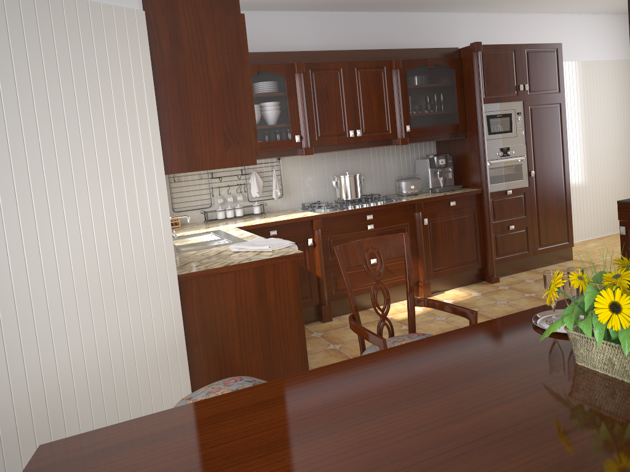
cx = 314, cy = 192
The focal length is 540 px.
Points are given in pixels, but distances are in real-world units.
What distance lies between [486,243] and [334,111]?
175cm

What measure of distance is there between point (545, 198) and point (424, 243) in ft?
4.47

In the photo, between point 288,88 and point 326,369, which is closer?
point 326,369

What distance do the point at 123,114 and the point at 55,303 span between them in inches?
29.7

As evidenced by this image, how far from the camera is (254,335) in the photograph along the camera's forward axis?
2555mm

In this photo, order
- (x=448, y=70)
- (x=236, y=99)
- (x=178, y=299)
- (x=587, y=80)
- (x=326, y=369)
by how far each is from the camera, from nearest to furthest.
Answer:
(x=326, y=369) < (x=178, y=299) < (x=236, y=99) < (x=448, y=70) < (x=587, y=80)

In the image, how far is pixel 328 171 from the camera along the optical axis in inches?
185

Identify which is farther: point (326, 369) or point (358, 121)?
point (358, 121)

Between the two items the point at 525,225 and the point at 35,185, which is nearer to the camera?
the point at 35,185

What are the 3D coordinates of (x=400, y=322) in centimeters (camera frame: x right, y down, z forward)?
(61, 93, 389)

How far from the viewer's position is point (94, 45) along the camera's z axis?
6.73 ft

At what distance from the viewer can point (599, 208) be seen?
6.07 meters

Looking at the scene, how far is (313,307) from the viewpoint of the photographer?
4.08 meters

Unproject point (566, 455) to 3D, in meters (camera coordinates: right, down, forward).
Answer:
(0.43, 0.45, 0.92)

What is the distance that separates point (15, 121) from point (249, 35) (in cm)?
281

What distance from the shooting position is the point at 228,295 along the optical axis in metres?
2.50

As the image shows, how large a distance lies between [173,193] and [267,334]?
193 cm

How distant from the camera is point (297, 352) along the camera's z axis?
2648 millimetres

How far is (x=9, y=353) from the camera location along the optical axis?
1.76m

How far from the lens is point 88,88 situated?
2.02 meters

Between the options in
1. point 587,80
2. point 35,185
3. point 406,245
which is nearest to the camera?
point 35,185

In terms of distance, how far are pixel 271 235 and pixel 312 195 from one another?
34.2 inches

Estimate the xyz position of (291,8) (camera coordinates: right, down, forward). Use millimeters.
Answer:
(-193, -1497, 4430)
